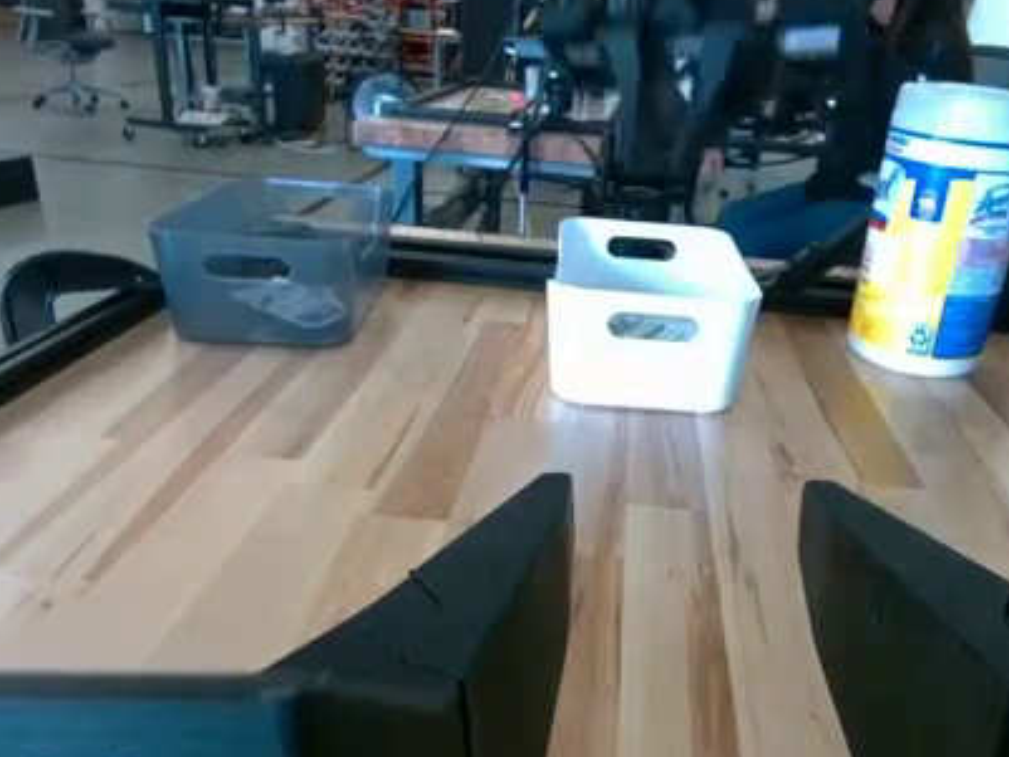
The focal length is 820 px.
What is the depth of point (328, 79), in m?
4.576
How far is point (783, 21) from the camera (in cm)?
42.2
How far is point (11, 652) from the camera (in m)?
0.304
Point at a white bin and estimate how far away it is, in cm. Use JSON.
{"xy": [665, 313], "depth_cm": 51.2}
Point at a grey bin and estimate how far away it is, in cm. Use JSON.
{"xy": [275, 245], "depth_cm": 53.9}
